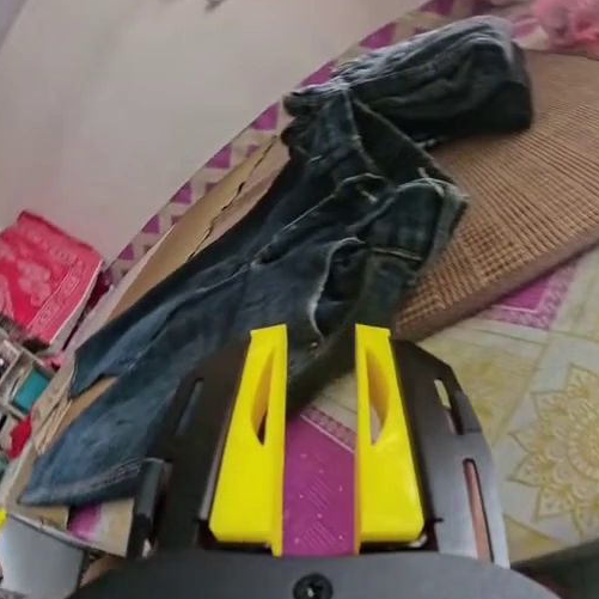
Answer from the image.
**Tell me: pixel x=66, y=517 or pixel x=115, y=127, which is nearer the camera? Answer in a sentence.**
Between pixel x=66, y=517 and pixel x=115, y=127, the one that comes first in depth is pixel x=66, y=517.

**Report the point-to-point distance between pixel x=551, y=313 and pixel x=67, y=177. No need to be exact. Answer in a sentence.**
As the crow flies, pixel x=551, y=313 to pixel x=67, y=177 is 373 cm.

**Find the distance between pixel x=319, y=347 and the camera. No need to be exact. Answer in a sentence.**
The distance from the camera to pixel x=319, y=347 is 33 cm.

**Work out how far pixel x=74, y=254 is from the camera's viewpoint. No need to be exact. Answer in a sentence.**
Seen from the camera, pixel x=74, y=254 lies at a depth of 318 cm.

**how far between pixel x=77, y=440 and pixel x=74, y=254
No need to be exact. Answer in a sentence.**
The direct distance between pixel x=77, y=440 and pixel x=74, y=254 works out to 320 cm.

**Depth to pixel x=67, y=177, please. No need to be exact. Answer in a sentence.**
Pixel x=67, y=177 lies at roughly 277 cm from the camera.

